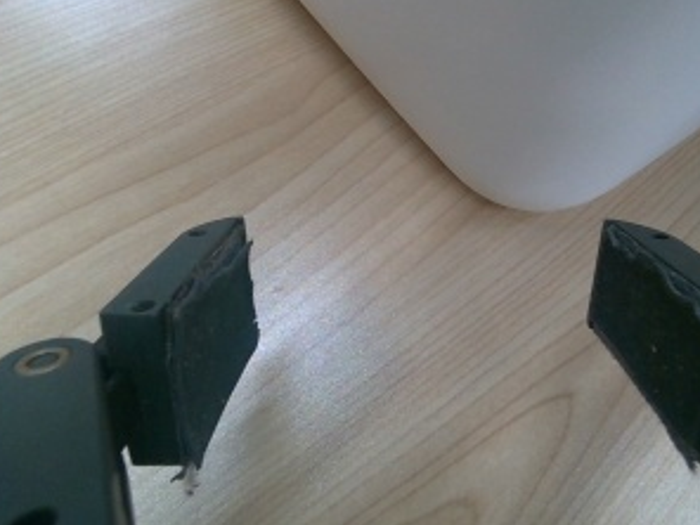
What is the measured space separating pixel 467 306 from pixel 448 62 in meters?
0.067

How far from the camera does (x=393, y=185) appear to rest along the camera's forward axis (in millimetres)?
162

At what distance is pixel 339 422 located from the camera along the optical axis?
0.132 metres

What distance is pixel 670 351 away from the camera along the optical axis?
80mm

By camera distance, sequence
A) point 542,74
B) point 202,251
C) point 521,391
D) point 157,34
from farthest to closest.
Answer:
point 157,34, point 521,391, point 542,74, point 202,251

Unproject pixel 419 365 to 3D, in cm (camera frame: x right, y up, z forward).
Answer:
(1.9, -2.8, 13.9)

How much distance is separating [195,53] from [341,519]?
6.03 inches

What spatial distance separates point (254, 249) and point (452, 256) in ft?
0.192

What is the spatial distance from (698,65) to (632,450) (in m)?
0.099

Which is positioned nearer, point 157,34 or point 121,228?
point 121,228

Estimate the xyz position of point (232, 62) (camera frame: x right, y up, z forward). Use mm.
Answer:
(-40, 69, 179)

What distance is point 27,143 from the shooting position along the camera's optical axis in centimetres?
16.1

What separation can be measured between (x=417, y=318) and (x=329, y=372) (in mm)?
29

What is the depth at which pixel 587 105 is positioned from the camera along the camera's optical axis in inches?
4.57

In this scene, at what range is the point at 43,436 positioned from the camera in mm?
60

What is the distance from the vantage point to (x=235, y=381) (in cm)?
10.0

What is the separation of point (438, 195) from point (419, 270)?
0.027 meters

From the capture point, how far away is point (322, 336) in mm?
141

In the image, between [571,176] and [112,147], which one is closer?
[571,176]

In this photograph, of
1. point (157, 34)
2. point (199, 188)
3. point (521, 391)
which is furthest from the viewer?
point (157, 34)

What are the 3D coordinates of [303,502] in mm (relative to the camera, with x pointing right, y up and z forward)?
(-11, -57, 124)

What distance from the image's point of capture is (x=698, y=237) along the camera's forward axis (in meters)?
0.161

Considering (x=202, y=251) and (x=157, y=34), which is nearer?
(x=202, y=251)
